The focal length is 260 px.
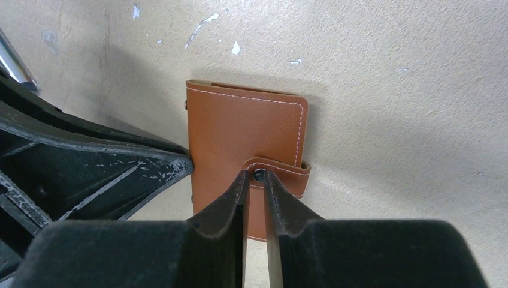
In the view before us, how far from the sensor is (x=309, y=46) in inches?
5.54

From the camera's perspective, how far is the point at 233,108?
0.156m

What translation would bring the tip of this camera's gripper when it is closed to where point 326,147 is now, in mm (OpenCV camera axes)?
(43, -16, 11)

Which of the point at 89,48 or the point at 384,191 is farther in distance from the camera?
the point at 89,48

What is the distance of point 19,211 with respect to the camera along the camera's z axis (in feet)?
0.391

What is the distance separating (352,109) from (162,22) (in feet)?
0.417

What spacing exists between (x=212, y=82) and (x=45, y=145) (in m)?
0.095

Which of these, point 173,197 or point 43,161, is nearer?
point 43,161

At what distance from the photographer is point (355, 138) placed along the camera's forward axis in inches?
6.02

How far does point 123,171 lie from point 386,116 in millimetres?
154

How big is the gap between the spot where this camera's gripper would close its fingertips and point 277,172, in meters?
0.016

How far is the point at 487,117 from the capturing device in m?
0.128

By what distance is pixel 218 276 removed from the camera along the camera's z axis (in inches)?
2.29

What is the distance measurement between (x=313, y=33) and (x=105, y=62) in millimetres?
149

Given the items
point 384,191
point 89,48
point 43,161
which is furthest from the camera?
point 89,48

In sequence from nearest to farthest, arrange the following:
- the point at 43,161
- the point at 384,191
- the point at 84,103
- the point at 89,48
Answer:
the point at 43,161 → the point at 384,191 → the point at 89,48 → the point at 84,103

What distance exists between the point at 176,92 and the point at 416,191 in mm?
165

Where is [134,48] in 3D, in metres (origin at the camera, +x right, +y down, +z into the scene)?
(-0.084, -0.067, 0.174)

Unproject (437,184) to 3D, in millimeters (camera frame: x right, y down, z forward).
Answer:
(103, 20, 148)

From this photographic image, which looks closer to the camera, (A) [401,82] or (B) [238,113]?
(A) [401,82]

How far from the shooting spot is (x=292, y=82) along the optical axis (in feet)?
0.497

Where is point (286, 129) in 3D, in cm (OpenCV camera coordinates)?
(1.6, -1.1, 15.0)

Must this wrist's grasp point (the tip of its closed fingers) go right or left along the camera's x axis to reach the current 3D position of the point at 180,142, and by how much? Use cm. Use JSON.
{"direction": "left", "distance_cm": 5.7}

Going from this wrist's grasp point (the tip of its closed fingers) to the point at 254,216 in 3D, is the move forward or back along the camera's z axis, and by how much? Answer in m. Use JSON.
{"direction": "forward", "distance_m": 0.032}

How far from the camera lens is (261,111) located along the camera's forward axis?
0.493 ft

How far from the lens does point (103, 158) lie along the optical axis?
14.4 cm

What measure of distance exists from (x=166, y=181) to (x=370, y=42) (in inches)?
5.68
